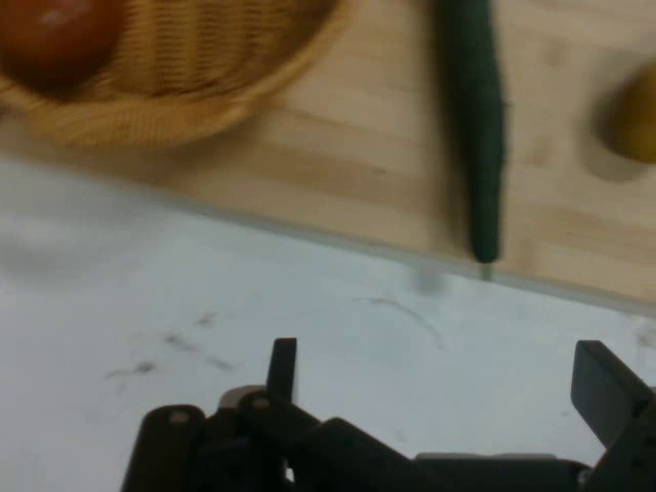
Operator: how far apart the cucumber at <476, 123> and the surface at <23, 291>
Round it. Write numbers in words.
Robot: Twenty-nine centimetres
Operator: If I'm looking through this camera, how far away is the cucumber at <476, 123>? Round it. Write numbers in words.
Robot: Thirty-eight centimetres
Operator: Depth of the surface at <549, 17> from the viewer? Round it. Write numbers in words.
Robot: Forty-two centimetres
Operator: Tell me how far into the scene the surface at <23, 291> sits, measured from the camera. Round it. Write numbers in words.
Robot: Thirty-seven centimetres
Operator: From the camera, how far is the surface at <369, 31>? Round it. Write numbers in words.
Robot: Forty-one centimetres
